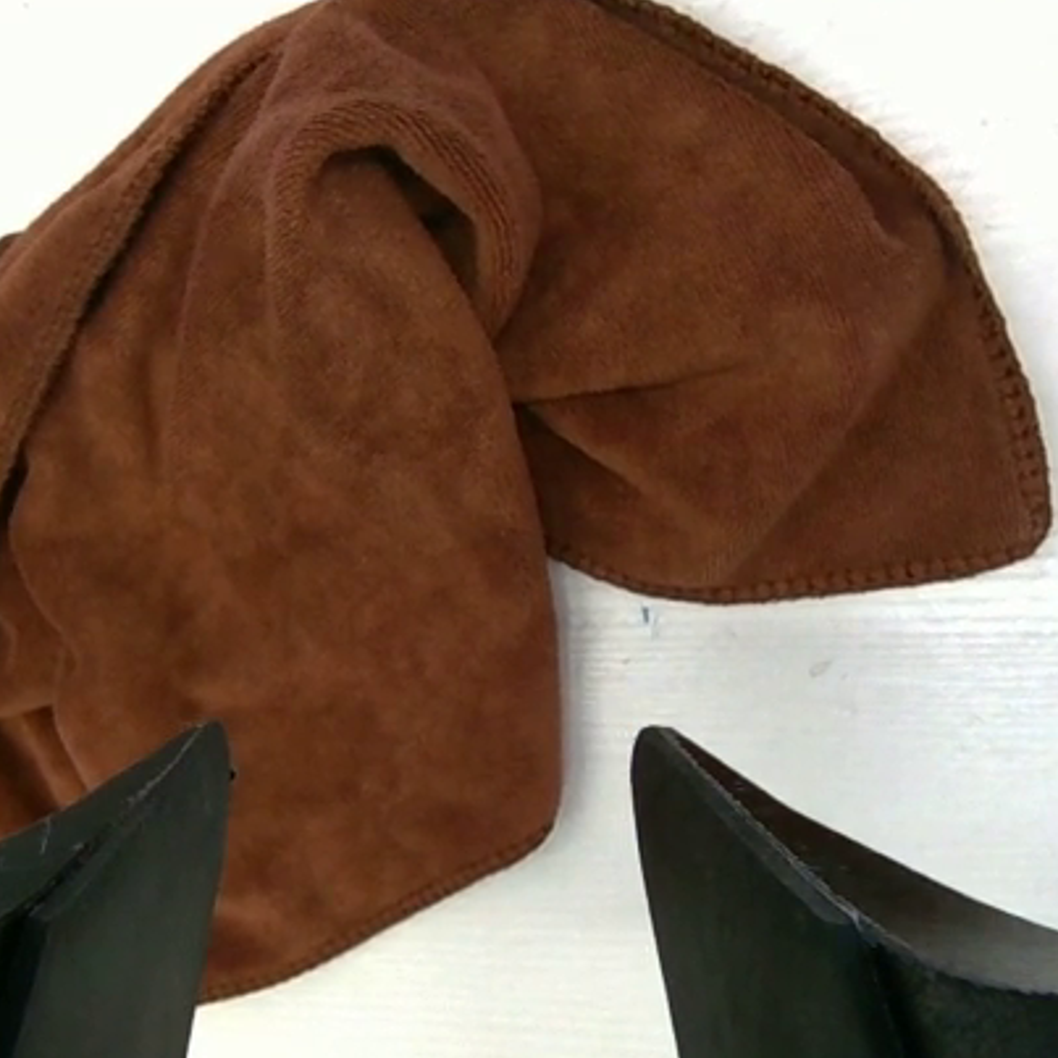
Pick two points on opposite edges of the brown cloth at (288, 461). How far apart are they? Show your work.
Real size ≈ 20.3 cm
Edges: (107, 158), (523, 852)
Size in the image = sqrt((523 - 107)^2 + (852 - 158)^2) = 809 px
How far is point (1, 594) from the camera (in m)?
0.291
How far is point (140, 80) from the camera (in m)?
0.259
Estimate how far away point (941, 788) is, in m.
0.247
